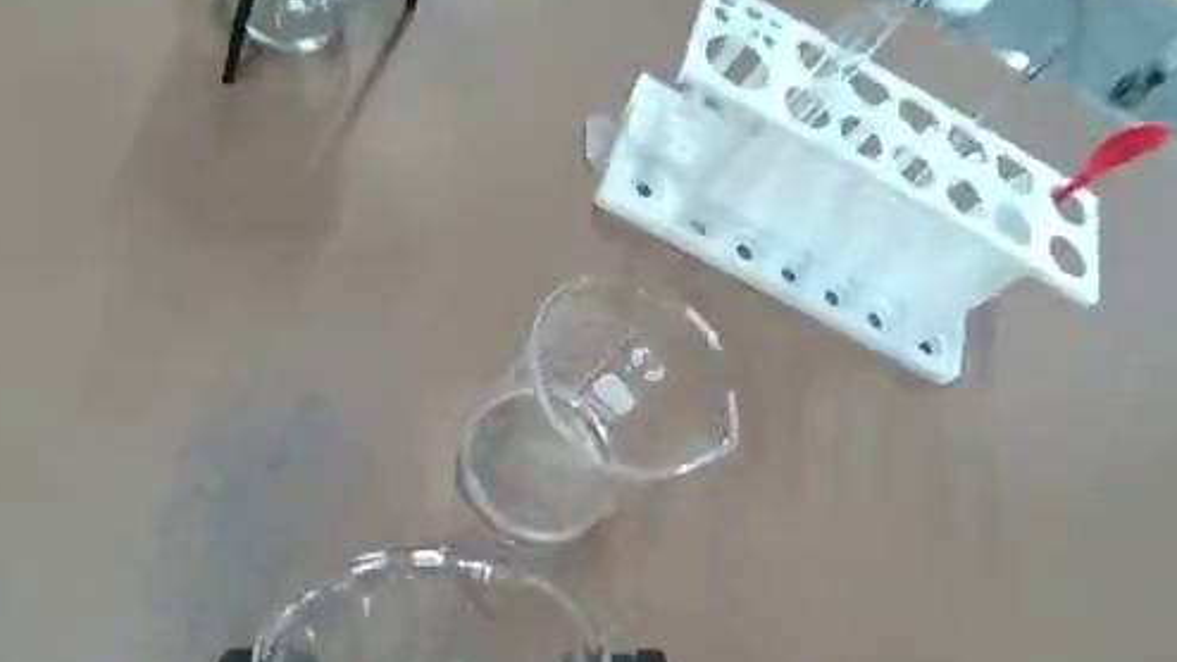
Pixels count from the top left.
Before I do anything, I need to know how wide the rack is. Answer in a sentence.
I'd say 4.7 in.
distance the rack near column 844, row 210 and the graduated cylinder near column 601, row 417
Tell me briefly.
Looks like 6.6 in.
What is the distance between the camera and the rack? Answer in a sentence.
The camera is 17.9 in from the rack.
Measure the rack for me, longest side. Tell me briefly.
Best guess, 8.6 in.
